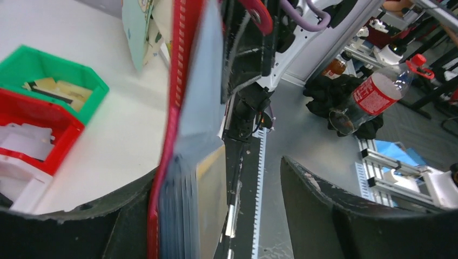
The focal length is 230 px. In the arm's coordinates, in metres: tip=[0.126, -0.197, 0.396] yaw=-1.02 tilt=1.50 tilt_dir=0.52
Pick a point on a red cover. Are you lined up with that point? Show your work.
Red cover: pixel (180, 61)
Spot straight below the gripper: (164, 249)
Error right in the picture ≈ -0.042 m, after correcting for the viewing angle (in raw pixels, the point is right of the landing spot)
Error up in the picture ≈ -0.001 m
Picture right, in the arm's axes = (cos(yaw), sin(yaw)) = (cos(-1.02), sin(-1.02)) = (0.523, -0.852)
Picture up, in the arm's axes = (-sin(yaw), cos(yaw)) = (0.852, 0.523)
Move = error right × picture right + error up × picture up = -0.042 × (0.523, -0.852) + (-0.001) × (0.852, 0.523) = (-0.023, 0.035) m
Target = tip + move = (0.126, -0.197) + (-0.023, 0.035) = (0.103, -0.162) m
Distance to move = √((-0.023)² + 0.035²) = 0.042 m
Lined up (within 0.02 m)? 0.042 ≥ 0.02, so no
